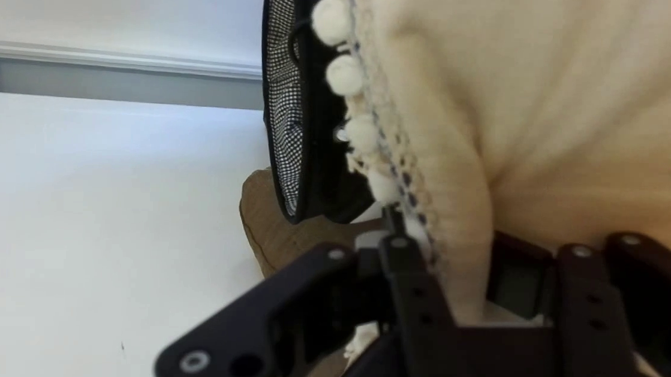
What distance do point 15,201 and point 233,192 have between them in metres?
0.569

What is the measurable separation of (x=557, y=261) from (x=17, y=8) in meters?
2.825

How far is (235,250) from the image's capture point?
1146 millimetres

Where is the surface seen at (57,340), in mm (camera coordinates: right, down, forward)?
(-518, 283, 827)

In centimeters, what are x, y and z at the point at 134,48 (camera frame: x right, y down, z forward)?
(-114.6, -79.9, 248.6)

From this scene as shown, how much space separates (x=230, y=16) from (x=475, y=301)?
2.736m

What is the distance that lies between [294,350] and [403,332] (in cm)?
3.3

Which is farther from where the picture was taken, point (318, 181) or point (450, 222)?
point (318, 181)

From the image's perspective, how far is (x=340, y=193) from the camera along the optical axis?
1.765 feet

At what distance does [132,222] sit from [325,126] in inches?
35.03

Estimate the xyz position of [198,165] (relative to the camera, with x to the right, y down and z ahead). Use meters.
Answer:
(-0.474, -0.081, 1.518)

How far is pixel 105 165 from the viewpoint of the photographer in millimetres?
1402

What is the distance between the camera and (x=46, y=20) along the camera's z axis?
2.274 m

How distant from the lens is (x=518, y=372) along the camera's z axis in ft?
0.274

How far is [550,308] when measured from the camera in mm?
92

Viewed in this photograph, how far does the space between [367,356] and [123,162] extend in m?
1.527

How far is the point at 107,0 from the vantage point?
2312 mm

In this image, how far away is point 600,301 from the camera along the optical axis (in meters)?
0.095

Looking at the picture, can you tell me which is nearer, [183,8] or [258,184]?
[258,184]

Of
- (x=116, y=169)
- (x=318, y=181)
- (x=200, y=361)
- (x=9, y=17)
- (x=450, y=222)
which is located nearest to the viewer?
(x=200, y=361)

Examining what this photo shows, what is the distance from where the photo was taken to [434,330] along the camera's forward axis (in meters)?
0.085

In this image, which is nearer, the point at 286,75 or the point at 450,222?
the point at 450,222

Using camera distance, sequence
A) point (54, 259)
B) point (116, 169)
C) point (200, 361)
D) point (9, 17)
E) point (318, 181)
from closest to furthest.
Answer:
point (200, 361) → point (318, 181) → point (54, 259) → point (116, 169) → point (9, 17)
